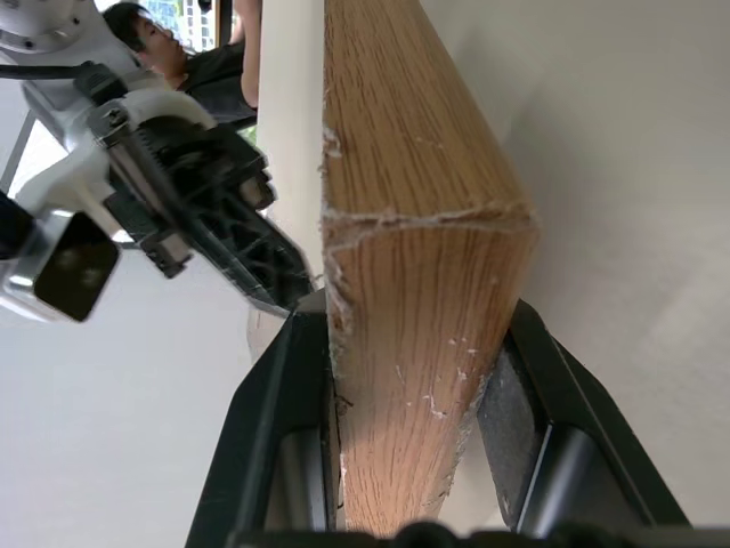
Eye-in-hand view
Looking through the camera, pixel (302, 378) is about 69 mm away.
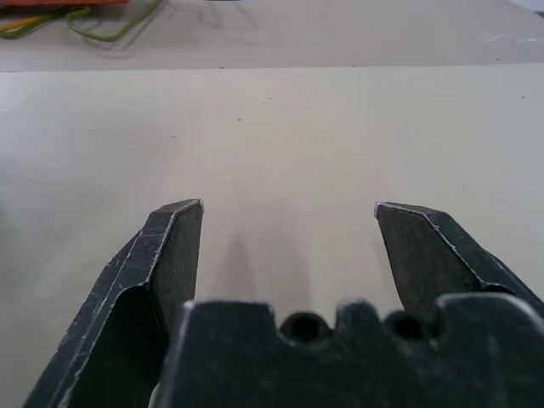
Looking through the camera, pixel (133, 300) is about 60 mm away.
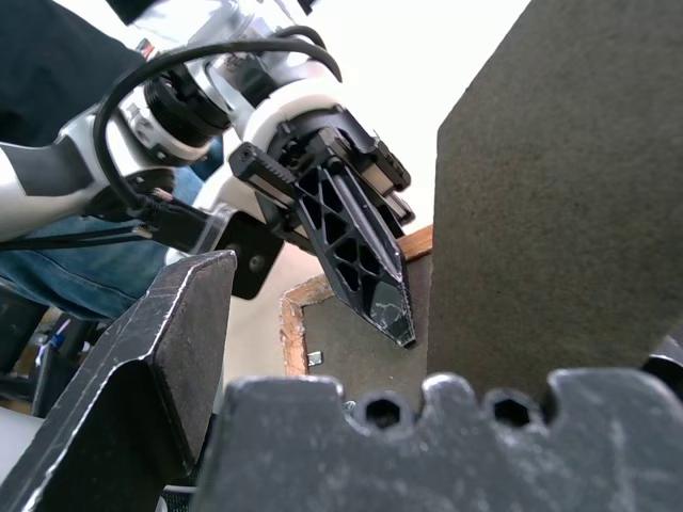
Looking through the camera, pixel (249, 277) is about 195 mm away.
